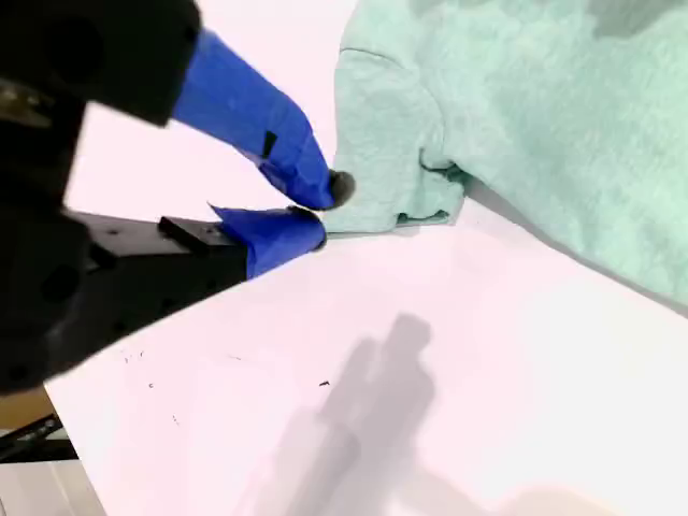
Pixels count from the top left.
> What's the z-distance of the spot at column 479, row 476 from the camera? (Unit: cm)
14.8 cm
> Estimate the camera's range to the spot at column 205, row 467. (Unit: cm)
22.4 cm
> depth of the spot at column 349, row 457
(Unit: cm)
17.9 cm
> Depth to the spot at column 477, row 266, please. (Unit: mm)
165 mm
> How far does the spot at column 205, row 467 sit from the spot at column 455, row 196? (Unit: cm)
18.2 cm
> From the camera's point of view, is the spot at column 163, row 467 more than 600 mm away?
nope
